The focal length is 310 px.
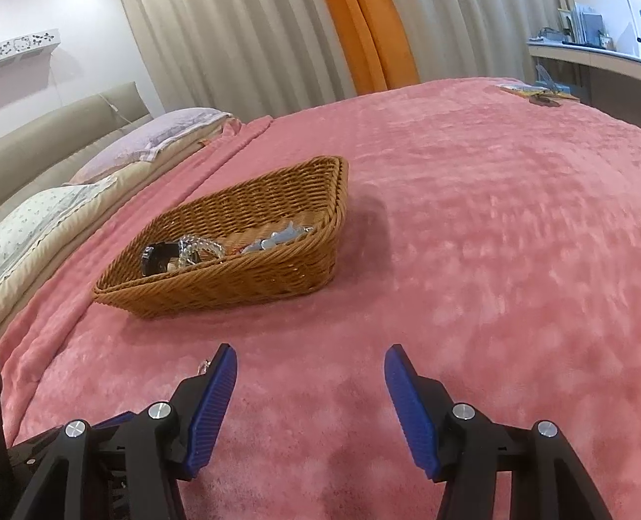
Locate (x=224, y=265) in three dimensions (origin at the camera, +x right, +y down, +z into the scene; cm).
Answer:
(-6.7, 0.4, 20.6)

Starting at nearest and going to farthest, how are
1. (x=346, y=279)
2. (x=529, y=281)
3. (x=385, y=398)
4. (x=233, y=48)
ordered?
(x=385, y=398)
(x=529, y=281)
(x=346, y=279)
(x=233, y=48)

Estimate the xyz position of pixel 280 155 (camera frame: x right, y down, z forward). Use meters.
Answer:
(-0.090, -0.243, 0.674)

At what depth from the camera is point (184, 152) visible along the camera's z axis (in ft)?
3.267

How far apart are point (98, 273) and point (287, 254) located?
448 mm

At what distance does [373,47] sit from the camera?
1.535 m

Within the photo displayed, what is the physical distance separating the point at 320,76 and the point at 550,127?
1.642m

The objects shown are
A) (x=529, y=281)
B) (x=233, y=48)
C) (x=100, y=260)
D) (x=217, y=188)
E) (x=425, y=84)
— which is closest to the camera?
(x=529, y=281)

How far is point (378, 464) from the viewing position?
0.403 feet

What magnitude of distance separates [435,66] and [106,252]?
78.75 inches

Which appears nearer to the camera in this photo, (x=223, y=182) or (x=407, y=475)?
(x=407, y=475)

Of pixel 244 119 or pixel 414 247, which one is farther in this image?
pixel 244 119

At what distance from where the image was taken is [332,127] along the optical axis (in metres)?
0.767

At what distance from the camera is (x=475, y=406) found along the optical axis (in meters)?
0.129

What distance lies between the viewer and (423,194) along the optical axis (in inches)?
12.56

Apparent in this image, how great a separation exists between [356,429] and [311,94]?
2.028 meters

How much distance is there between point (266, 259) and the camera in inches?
7.84

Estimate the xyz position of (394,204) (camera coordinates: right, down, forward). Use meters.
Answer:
(0.080, -0.060, 0.319)

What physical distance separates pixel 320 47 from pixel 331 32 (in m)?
0.130

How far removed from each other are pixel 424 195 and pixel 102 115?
5.511 feet

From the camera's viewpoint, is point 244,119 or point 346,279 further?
point 244,119

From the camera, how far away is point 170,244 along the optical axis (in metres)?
0.304

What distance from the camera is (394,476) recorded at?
11.5cm
